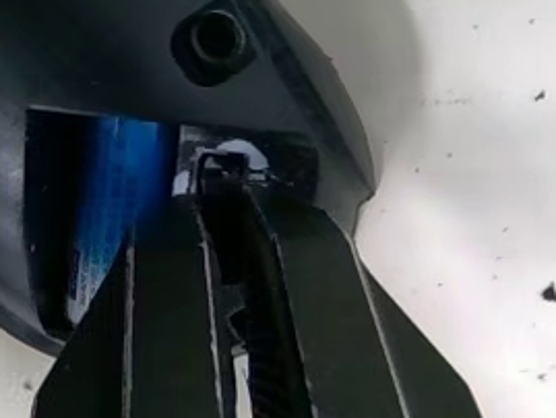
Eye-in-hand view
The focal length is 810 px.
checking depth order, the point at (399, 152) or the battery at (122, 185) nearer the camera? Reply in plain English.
Going with the battery at (122, 185).
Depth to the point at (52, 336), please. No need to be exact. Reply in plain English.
It's roughly 11 centimeters from the lens.
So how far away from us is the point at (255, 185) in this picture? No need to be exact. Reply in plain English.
Depth: 10 centimeters.
